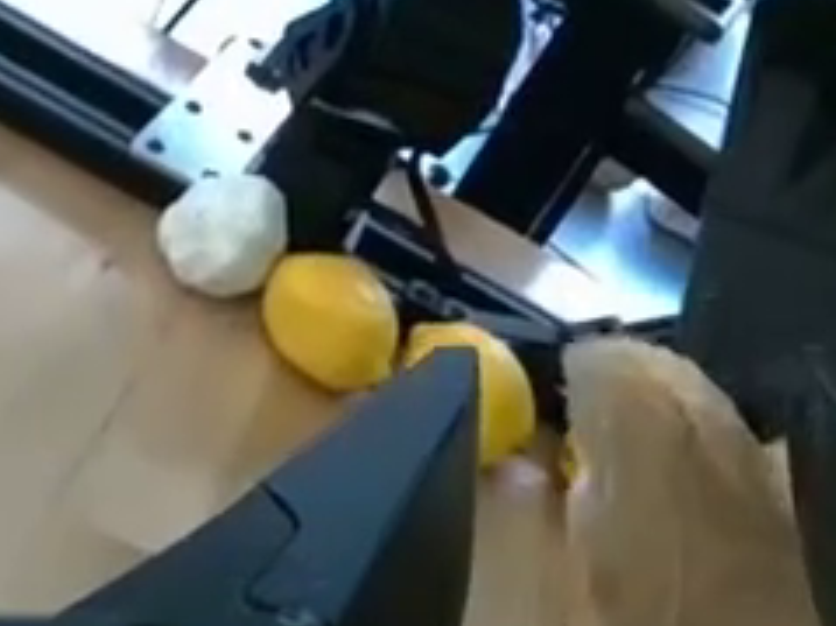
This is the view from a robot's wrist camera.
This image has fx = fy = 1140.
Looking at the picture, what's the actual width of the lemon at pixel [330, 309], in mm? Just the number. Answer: 58
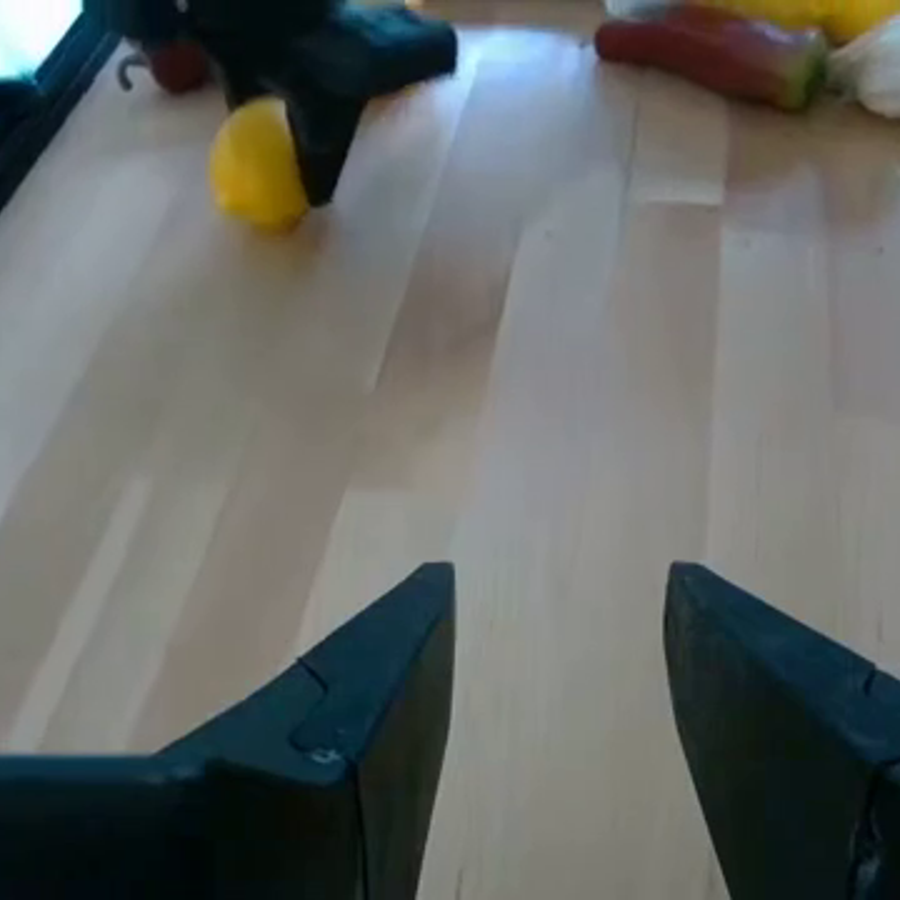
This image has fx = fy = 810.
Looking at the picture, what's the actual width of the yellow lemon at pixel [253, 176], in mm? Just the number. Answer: 42
